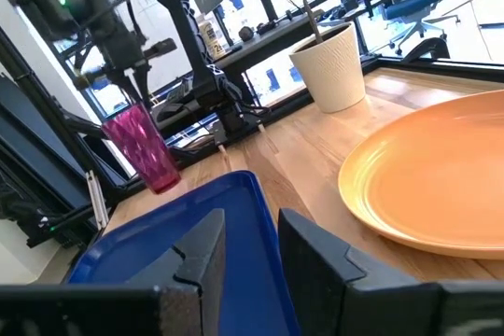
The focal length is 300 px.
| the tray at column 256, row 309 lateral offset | 2.2 centimetres to the right |
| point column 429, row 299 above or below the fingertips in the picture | below |
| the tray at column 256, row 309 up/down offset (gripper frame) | 18.0 centimetres down |
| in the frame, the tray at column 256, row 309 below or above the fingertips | below |
